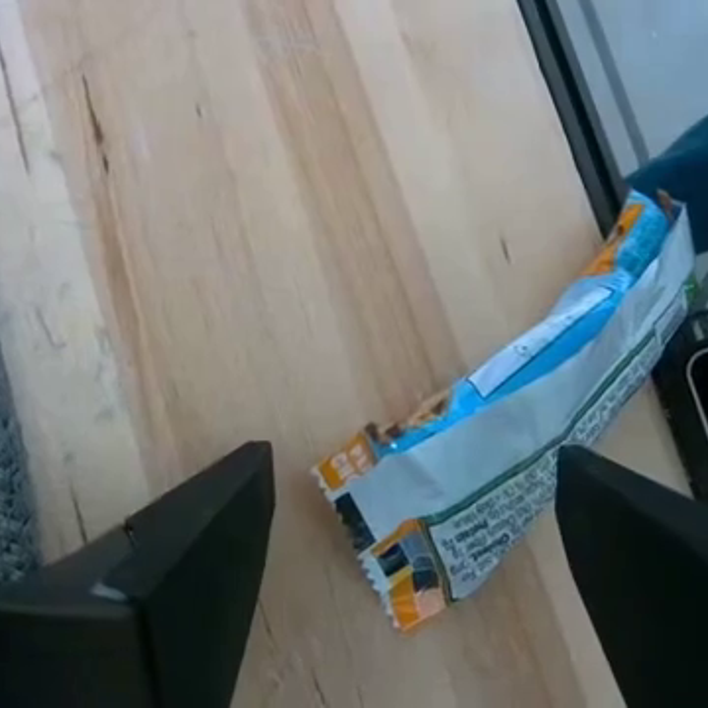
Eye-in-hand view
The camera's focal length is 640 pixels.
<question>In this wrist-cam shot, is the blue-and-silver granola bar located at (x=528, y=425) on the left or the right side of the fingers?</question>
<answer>With respect to the fingers, the blue-and-silver granola bar located at (x=528, y=425) is located on the right.</answer>
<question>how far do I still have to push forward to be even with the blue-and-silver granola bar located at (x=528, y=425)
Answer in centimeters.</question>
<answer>The forward offset of the blue-and-silver granola bar located at (x=528, y=425) from the gripper's fingertips along the gripper's pointing direction is 0.9 centimeters.</answer>
